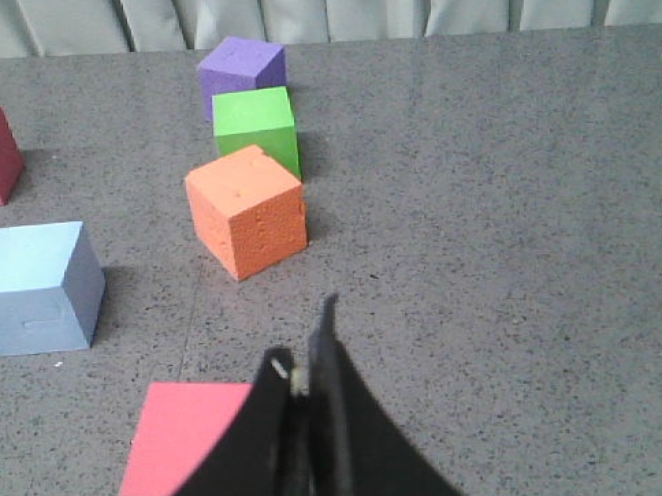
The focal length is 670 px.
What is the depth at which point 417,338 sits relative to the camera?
1.418 feet

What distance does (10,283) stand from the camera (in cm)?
39.6

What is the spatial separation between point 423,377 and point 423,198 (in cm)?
16.8

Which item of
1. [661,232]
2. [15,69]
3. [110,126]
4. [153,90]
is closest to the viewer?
[661,232]

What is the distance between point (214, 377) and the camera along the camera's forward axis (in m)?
0.415

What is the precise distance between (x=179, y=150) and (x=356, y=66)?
215mm

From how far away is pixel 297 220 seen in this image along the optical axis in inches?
18.57

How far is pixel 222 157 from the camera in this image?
47.9cm

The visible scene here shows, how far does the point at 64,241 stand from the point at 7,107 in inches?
12.37

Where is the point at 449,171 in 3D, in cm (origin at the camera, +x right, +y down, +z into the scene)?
(9.7, -6.3, 55.6)

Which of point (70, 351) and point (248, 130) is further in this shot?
point (248, 130)

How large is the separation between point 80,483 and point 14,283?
0.122m

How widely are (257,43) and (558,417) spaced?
40.6cm

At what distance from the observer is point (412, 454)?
0.266 ft

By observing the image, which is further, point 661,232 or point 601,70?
point 601,70

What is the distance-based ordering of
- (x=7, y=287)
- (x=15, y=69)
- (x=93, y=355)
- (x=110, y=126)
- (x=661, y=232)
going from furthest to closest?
(x=15, y=69) → (x=110, y=126) → (x=661, y=232) → (x=93, y=355) → (x=7, y=287)

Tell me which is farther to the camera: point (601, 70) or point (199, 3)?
point (199, 3)

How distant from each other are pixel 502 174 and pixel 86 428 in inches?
14.23

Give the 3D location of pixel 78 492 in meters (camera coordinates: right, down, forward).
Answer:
(-0.135, 0.131, 0.364)

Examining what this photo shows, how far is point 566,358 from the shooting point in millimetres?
418

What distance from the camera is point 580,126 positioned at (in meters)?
0.595

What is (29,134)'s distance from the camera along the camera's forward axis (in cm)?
62.1

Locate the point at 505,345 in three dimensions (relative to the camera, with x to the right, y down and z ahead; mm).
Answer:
(107, 59, 427)
